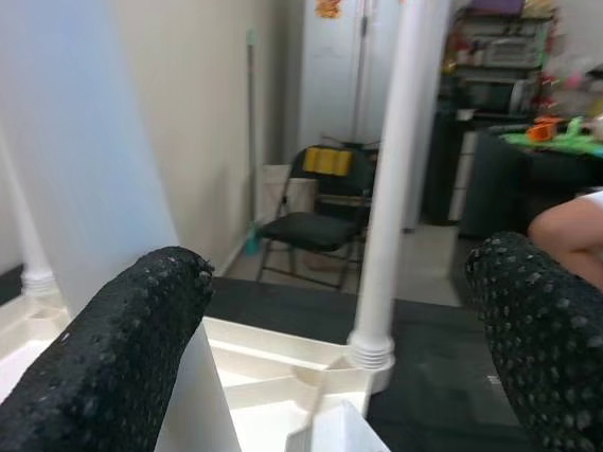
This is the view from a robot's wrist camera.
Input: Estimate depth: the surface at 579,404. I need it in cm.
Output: Roughly 6.3cm
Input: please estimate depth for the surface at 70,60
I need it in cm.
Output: Roughly 8.4cm
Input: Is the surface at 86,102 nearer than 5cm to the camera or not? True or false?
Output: False
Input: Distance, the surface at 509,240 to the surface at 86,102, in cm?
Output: Roughly 9.2cm
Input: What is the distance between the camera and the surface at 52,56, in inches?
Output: Roughly 3.3in
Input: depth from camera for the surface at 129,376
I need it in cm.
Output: Roughly 6.2cm
